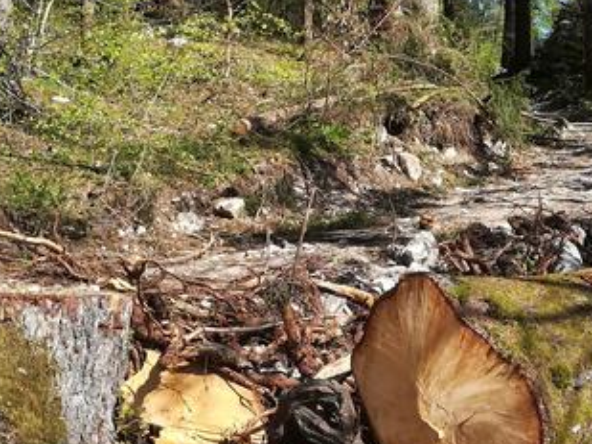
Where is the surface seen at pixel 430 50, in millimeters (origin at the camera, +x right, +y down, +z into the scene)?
(1528, -1935, 10435)

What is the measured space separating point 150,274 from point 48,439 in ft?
6.31

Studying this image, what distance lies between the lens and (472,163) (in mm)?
10004

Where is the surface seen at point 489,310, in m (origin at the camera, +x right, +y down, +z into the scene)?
(0.67, 0.31, 3.12)

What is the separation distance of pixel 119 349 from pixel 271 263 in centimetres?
225

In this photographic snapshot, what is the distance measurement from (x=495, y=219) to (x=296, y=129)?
229cm

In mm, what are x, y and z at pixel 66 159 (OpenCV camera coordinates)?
(-1750, -469, 7455)

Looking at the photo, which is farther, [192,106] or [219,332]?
[192,106]

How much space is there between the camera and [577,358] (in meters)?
3.09

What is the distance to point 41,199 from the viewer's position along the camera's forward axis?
264 inches

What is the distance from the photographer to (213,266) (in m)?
6.00

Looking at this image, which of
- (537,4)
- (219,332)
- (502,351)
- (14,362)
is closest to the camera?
(502,351)

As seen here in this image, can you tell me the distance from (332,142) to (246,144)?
0.89m

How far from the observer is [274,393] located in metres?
4.07

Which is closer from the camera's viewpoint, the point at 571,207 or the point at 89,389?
the point at 89,389

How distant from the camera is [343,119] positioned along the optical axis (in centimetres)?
915

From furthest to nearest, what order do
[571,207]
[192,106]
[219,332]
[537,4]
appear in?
[537,4] → [192,106] → [571,207] → [219,332]

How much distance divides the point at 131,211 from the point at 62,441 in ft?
11.2

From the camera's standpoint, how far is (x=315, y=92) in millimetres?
9120

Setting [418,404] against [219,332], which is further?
[219,332]

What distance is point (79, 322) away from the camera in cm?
374

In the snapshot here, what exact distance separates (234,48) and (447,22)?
262 cm

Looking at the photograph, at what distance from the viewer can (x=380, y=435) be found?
3391 mm
